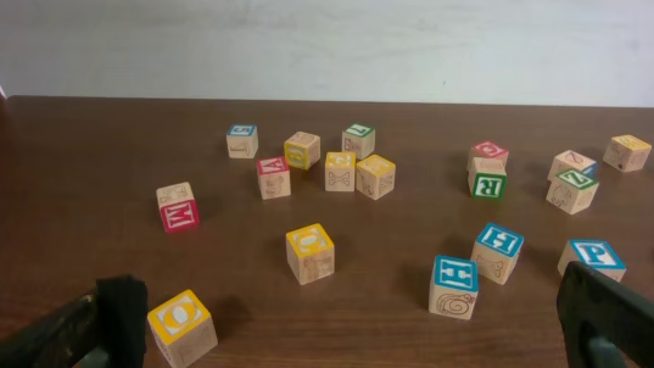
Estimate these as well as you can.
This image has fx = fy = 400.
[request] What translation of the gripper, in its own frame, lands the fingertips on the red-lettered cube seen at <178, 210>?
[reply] left: 14.5 cm, down: 12.9 cm, forward: 22.5 cm
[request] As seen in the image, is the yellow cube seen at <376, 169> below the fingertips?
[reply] no
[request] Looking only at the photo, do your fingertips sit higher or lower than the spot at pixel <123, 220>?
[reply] lower
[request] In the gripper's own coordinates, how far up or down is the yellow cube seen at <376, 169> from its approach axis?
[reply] down: 11.7 cm
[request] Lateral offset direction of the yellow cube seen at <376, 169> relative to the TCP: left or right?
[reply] right
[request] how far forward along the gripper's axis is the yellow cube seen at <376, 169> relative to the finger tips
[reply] 28.0 cm
